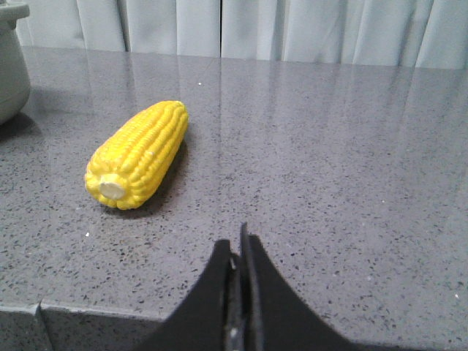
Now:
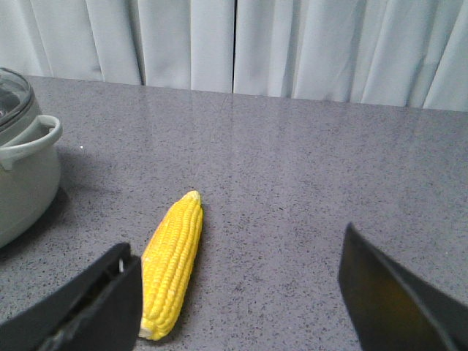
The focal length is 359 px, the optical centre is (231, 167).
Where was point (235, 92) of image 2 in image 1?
[223, 56]
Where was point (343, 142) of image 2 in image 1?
[337, 86]
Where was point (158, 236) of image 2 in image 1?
[135, 117]
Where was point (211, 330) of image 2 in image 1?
[197, 206]
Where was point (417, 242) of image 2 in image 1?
[426, 147]
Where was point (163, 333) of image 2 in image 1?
[138, 197]
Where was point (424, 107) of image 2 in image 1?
[417, 66]
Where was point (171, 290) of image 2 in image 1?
[149, 151]
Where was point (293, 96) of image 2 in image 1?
[283, 59]
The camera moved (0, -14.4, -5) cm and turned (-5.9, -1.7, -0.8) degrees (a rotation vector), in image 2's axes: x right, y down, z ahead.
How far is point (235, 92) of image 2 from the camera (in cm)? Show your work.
In image 1: (223, 56)
Lens distortion: small
Corrected for the turn = (223, 56) rotated by (5.9, 1.7, 0.8) degrees = (235, 14)
Parallax in y = 14 - 92 = -78 px
Pixels from centre = 14 - 167 = -153 px
Depth = (focal length × move down - pixels from centre × move ahead) / parallax = (359 × (-14.4) - (-153) × (-5)) / (-78) = (-5169.6 - 765) / (-78) = -5934.6 / (-78) = 76.1 cm
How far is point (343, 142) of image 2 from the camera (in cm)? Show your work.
In image 1: (337, 86)
Lens distortion: small
Corrected for the turn = (337, 86) rotated by (5.9, 1.7, 0.8) degrees = (353, 47)
Parallax in y = 47 - 142 = -95 px
Pixels from centre = 47 - 167 = -120 px
Depth = (focal length × move down - pixels from centre × move ahead) / parallax = (359 × (-14.4) - (-120) × (-5)) / (-95) = (-5169.6 - 600) / (-95) = -5769.6 / (-95) = 60.7 cm
